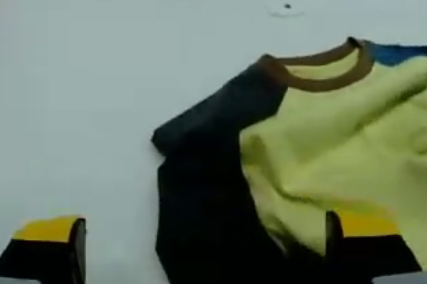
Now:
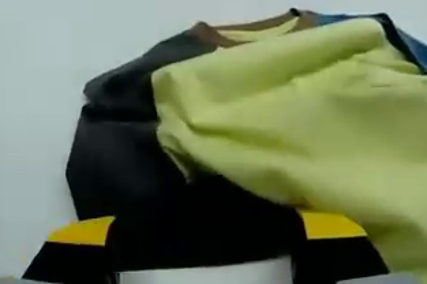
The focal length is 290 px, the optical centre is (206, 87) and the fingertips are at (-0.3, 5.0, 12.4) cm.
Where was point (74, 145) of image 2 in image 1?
[160, 212]
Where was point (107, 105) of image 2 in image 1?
[187, 164]
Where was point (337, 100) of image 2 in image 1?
[405, 155]
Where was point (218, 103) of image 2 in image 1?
[303, 164]
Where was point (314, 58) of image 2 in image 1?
[382, 105]
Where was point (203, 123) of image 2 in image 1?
[293, 190]
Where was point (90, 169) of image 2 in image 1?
[182, 243]
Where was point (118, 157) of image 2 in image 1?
[210, 229]
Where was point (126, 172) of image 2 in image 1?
[222, 245]
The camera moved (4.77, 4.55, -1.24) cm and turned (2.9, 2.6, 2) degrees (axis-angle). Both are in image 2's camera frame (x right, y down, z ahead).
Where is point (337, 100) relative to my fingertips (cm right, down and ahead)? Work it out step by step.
Match in image 1: (405, 155)
Lens distortion: too large to triangulate
Depth ≈ 15.1 cm
Right of the camera ≈ 7.3 cm
Down from the camera ≈ 0.7 cm
Offset = (right, down, depth) - fingertips = (7.3, 0.7, 15.1) - (-0.3, 5.0, 12.4) = (7.6, -4.3, 2.7) cm
Would the fingertips close on that exact spot? no
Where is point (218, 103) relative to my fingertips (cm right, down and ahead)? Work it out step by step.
Match in image 1: (303, 164)
Lens distortion: small
Without the rotation = (303, 164) rotated by (-2.9, -2.6, -2) degrees = (293, 175)
Parallax in x = 293 - 218 = 75 px
Pixels from centre = 293 - 206 = 87 px
Depth = (focal length · move right - pixels from centre · move ahead) / parallax = (290 · 4.77 - 87 · (-1.24)) / 75 = (1383.3 - (-107.88)) / 75 = 1491.18 / 75 = 19.9 cm
Right of the camera = (x - centre x) · depth / focal length = (218 - 206) · 19.9 / 290 = 0.8 cm
Down from the camera = (y - centre y) · depth / focal length = (103 - 87) · 19.9 / 290 = 1.1 cm
Offset = (right, down, depth) - fingertips = (0.8, 1.1, 19.9) - (-0.3, 5.0, 12.4) = (1.1, -3.9, 7.5) cm
Would the fingertips close on that exact spot? no
